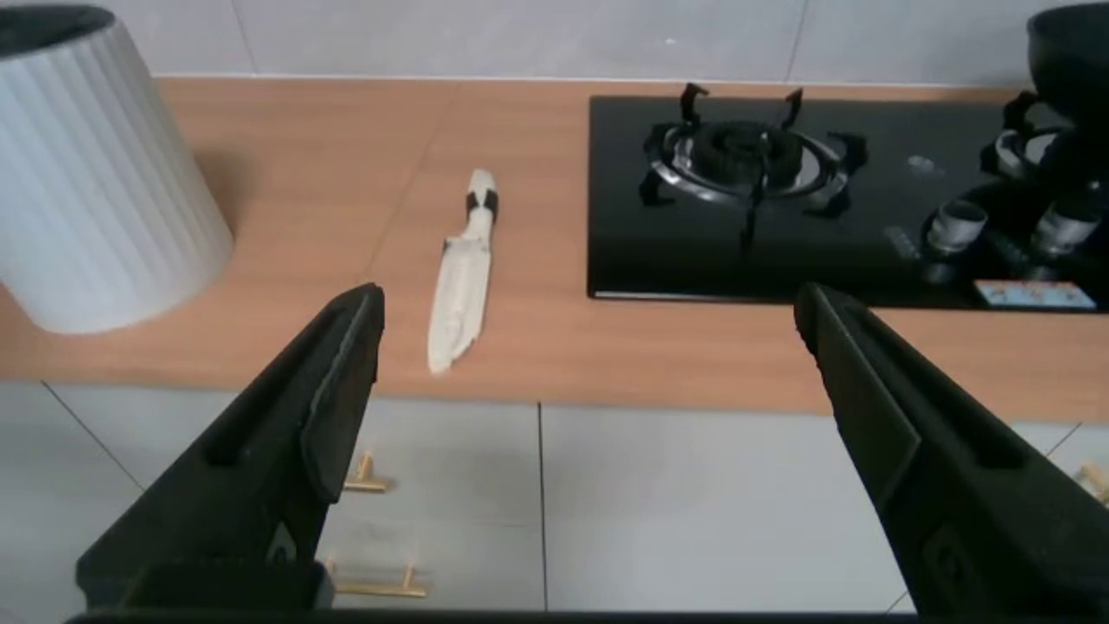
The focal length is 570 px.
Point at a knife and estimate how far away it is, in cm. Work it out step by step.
Location: (468, 253)
Edge pixels: (440, 269), (488, 276)
Size in pixels = sqrt((488 - 440)**2 + (276 - 269)**2) = 49 px
True size ~ 4.0 cm
Depth = focal length * true size / size in pixels = 570 * 4.0 / 49 = 46.5 cm
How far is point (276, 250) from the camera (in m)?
0.51
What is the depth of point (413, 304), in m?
0.45
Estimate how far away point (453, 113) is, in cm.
73.7
